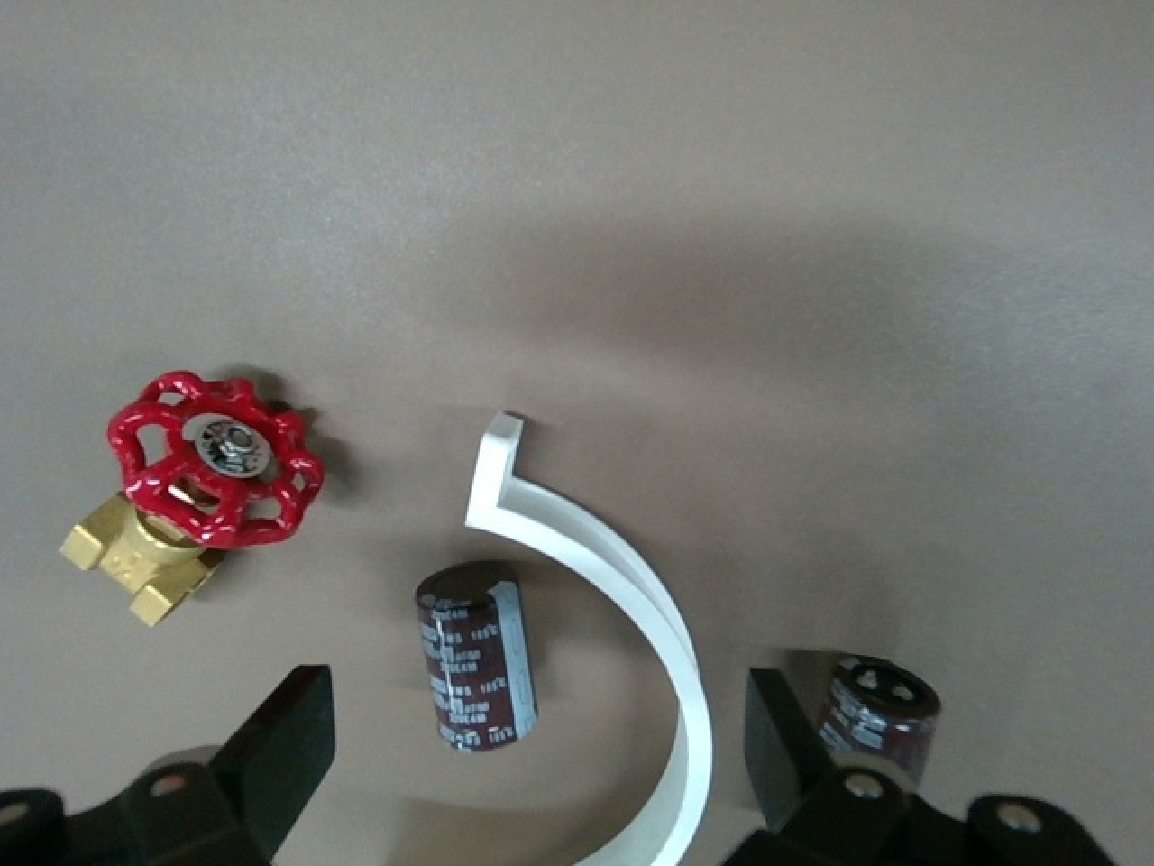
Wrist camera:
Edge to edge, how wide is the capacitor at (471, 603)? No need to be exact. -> Maybe 3 centimeters.
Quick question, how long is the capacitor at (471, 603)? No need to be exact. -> close to 5 centimeters
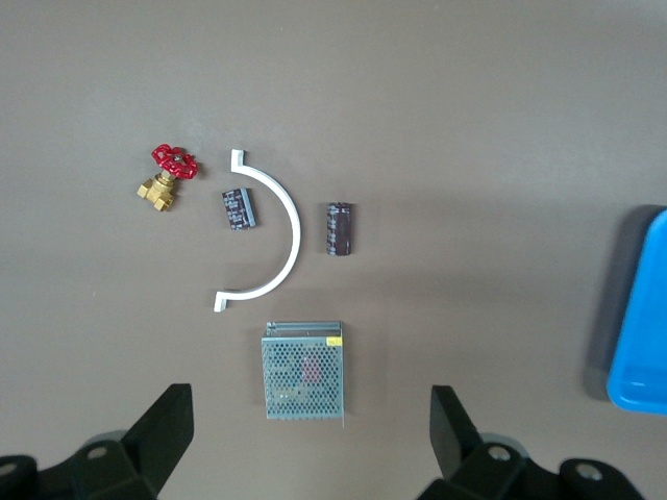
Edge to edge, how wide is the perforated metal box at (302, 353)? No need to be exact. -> Maybe 10 centimeters.
